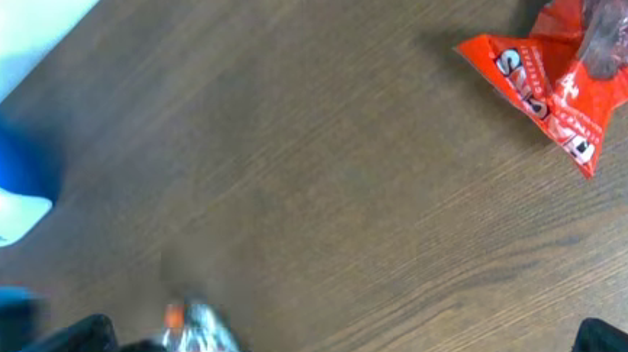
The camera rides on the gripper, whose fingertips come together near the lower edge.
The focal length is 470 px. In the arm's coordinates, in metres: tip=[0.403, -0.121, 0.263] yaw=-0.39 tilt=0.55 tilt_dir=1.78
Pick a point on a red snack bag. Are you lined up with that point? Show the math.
Red snack bag: pixel (602, 34)
Going straight down, the gripper lands at: (463, 224)
Gap right in the picture ≈ 0.087 m
Gap up in the picture ≈ 0.122 m
Picture right, in the arm's axes = (cos(yaw), sin(yaw)) = (cos(-0.39), sin(-0.39)) = (0.925, -0.380)
Picture up, in the arm's axes = (-sin(yaw), cos(yaw)) = (0.380, 0.925)
Move = gap right · picture right + gap up · picture up = 0.087 · (0.925, -0.380) + 0.122 · (0.380, 0.925) = (0.127, 0.080) m
New position = tip + move = (0.403, -0.121) + (0.127, 0.080) = (0.530, -0.041) m
Length of the move = √(0.127² + 0.080²) = 0.150 m
Lined up (within 0.02 m)? 0.150 ≥ 0.02, so no
